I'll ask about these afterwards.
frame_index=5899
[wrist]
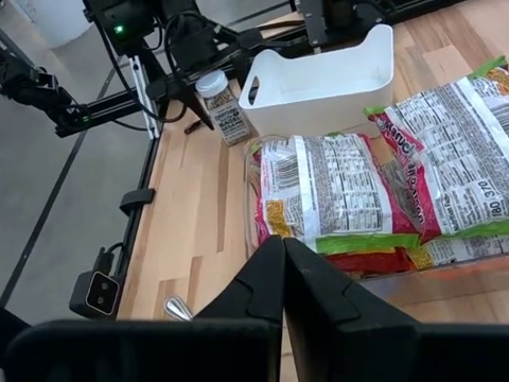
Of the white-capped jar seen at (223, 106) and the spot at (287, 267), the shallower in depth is the spot at (287, 267).
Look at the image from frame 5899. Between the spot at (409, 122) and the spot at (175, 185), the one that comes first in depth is the spot at (409, 122).
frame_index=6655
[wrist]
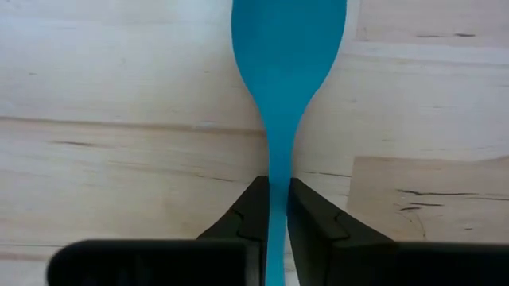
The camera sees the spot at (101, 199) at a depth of 116 millimeters.
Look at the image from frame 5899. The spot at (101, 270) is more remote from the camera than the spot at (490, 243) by 182 millimeters.
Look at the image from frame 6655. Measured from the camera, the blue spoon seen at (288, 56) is 88 millimeters away.
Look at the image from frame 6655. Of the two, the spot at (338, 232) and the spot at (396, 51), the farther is the spot at (396, 51).
